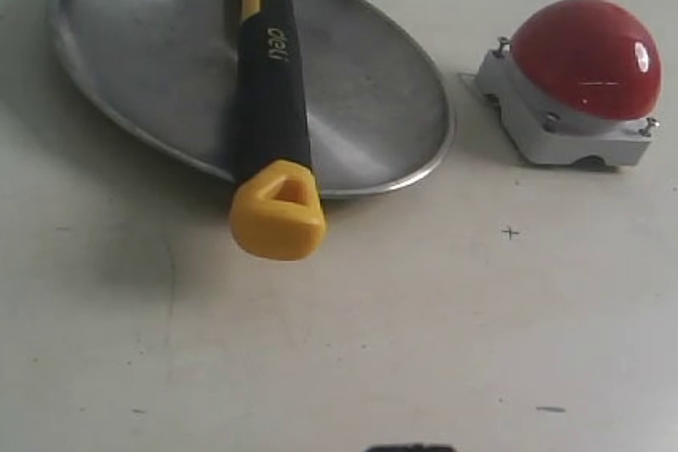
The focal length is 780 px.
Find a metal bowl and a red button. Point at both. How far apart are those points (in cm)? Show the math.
Metal bowl: pixel (140, 15), depth ≈ 36.9 cm
Red button: pixel (581, 50), depth ≈ 39.9 cm
Offset in the image plane ≈ 21.3 cm
Depth offset = 39.9 - 36.9 = 3.0 cm
Distance = √(offset in the image plane² + depth offset²) = √(21.3² + 3.0²) = 21.5 cm
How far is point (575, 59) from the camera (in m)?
0.400
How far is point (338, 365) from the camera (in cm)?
28.2
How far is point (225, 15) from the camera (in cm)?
39.6
